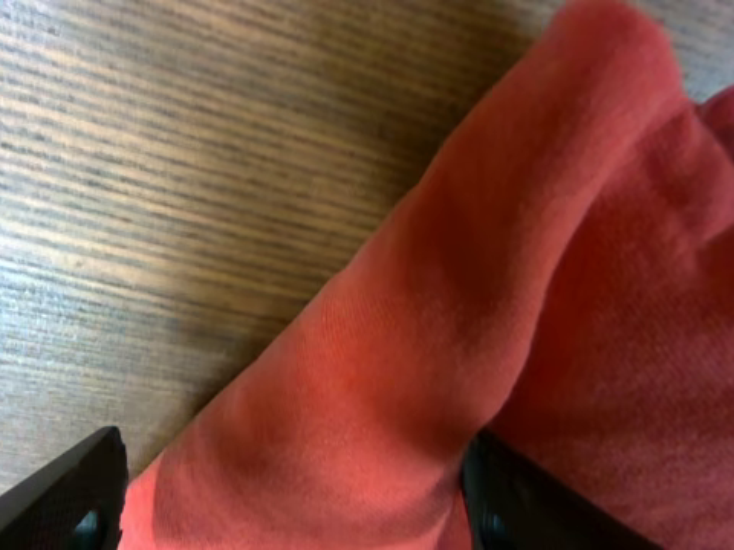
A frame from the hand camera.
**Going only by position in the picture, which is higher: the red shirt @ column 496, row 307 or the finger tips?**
the red shirt @ column 496, row 307

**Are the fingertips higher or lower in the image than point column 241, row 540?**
higher

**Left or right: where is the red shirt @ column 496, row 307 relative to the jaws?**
right

